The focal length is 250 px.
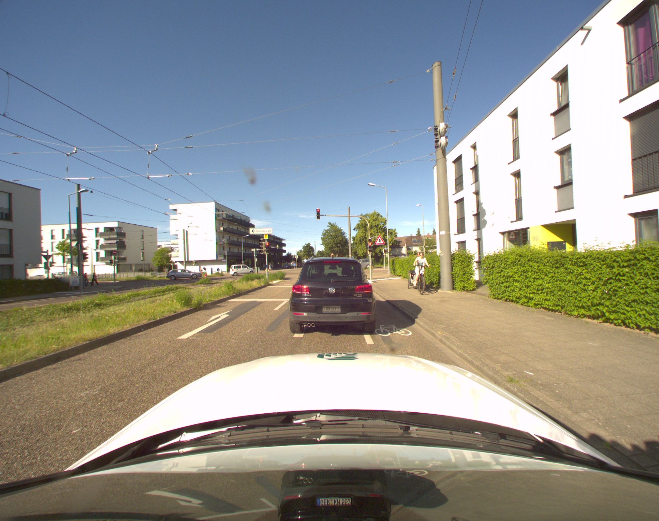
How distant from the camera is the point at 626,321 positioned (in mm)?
4572

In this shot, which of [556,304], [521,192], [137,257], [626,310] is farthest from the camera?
[137,257]

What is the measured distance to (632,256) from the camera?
4.28 meters

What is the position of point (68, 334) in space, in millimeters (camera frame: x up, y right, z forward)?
(-1499, -5381, 4985)

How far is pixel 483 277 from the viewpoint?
8.50 meters

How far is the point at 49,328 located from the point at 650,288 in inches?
490

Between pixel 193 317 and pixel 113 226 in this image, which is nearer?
pixel 193 317

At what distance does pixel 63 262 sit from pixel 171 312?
80.4m

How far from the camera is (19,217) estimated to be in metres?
20.6

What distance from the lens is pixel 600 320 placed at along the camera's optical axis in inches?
202

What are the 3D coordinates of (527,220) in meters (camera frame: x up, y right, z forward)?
(1.69, 8.66, 11.04)

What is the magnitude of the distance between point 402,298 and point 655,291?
6043 mm

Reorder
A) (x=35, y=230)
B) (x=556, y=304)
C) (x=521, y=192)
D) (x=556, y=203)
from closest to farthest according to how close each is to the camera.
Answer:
(x=556, y=304) < (x=556, y=203) < (x=521, y=192) < (x=35, y=230)

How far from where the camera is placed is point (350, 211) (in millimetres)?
51992

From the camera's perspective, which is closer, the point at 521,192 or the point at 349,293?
the point at 349,293

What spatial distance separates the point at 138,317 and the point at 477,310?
8956 mm

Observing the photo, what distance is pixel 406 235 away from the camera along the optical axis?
76.3 metres

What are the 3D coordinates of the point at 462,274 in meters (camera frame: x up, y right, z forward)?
(-0.66, 5.45, 10.45)

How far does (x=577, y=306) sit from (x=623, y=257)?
5.10 ft

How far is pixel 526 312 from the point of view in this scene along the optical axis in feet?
20.0

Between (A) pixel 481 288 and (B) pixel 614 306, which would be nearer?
(B) pixel 614 306

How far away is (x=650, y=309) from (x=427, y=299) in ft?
16.5

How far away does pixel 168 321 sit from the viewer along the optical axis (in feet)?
21.3
